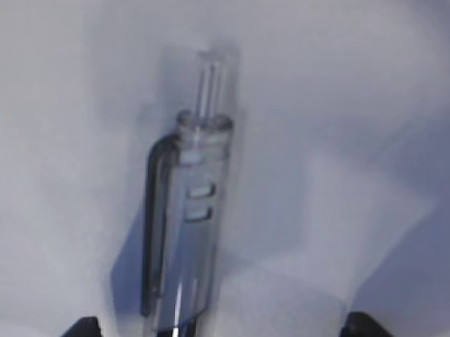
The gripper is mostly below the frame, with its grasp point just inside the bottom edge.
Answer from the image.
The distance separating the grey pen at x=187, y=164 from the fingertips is 41mm.
